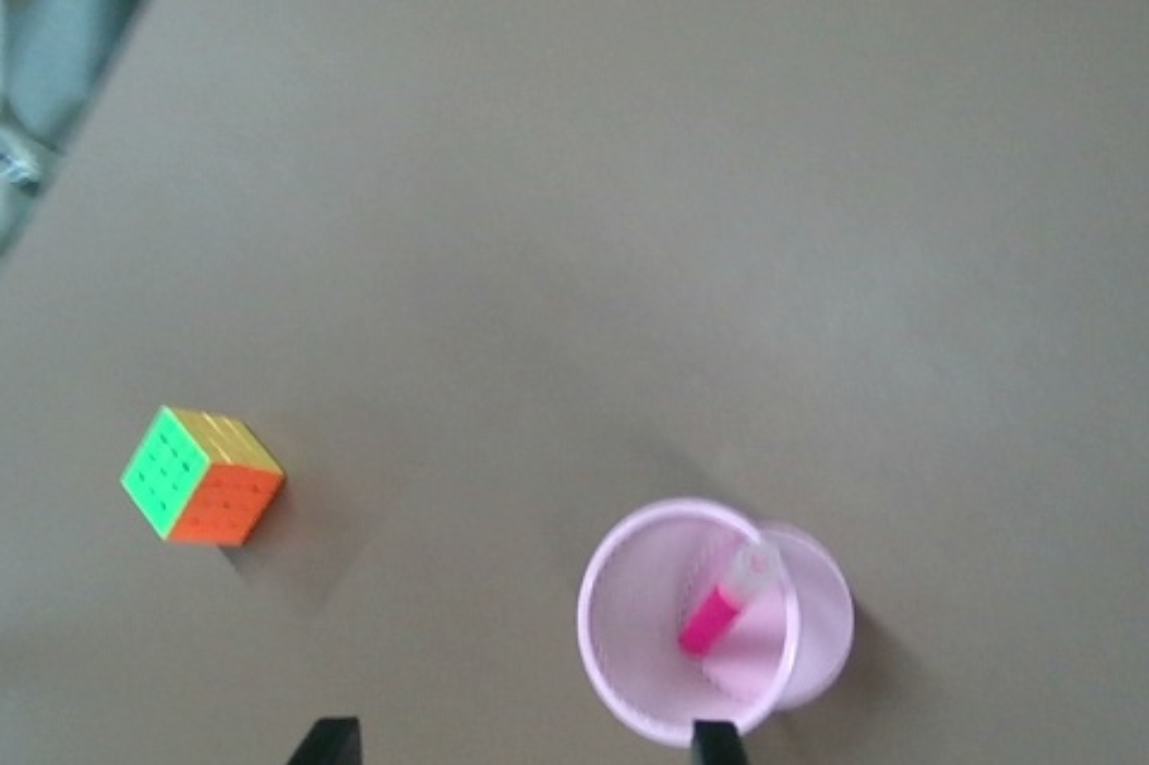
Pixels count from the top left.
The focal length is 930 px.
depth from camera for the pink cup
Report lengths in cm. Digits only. 40.9
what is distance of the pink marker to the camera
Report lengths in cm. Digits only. 32.6
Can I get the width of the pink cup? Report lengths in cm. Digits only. 8.7
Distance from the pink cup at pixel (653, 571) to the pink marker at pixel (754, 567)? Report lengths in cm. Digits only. 8.9
